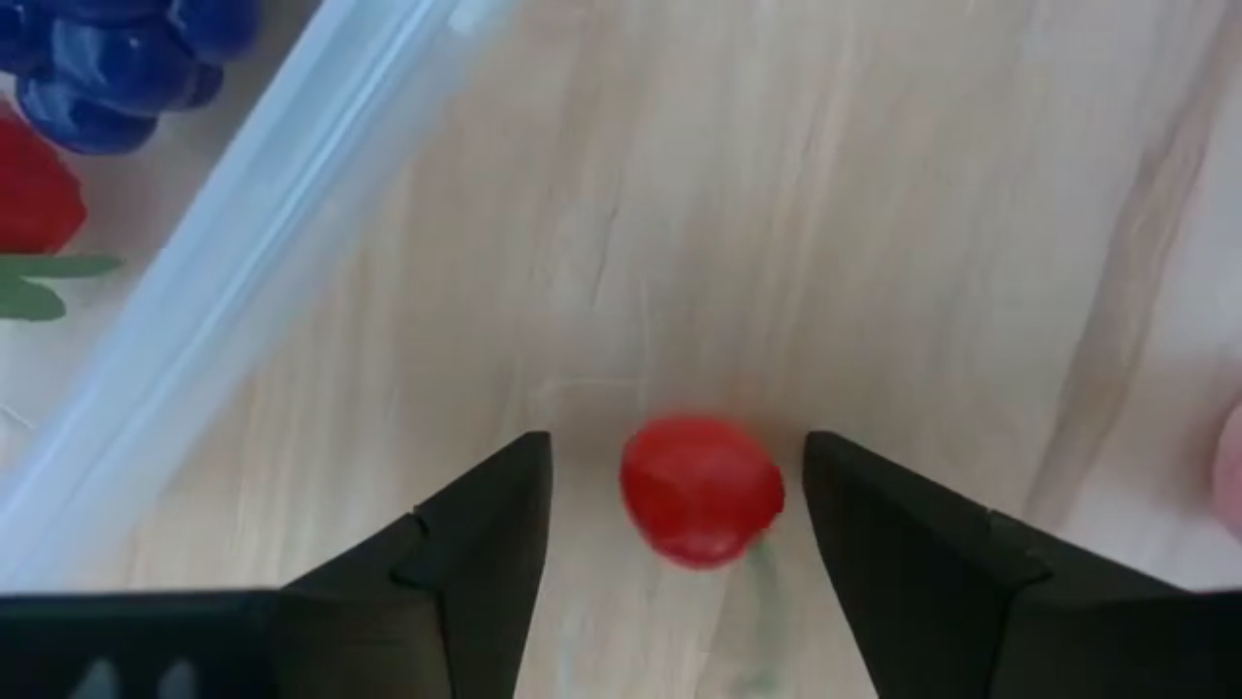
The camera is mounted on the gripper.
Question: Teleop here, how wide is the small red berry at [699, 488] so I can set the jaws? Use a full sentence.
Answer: The physical width of the small red berry at [699, 488] comes out to 1.0 in.

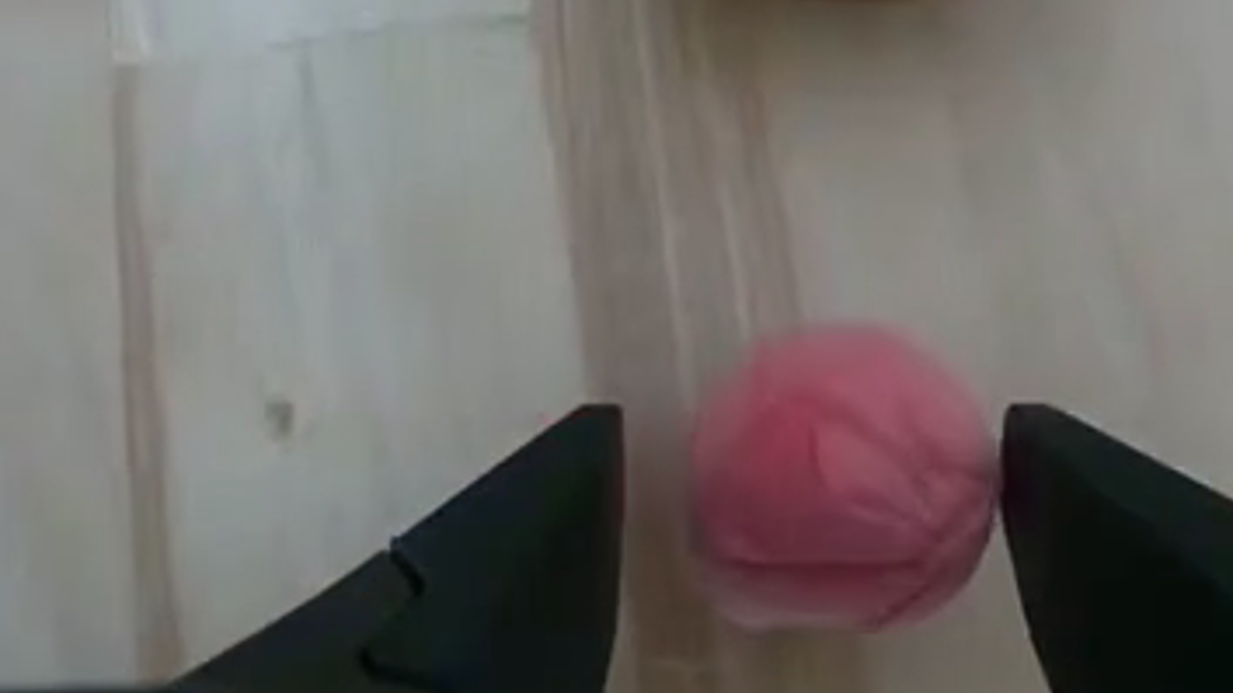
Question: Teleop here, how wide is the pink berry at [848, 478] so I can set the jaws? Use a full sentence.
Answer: The physical width of the pink berry at [848, 478] comes out to 1.1 in.

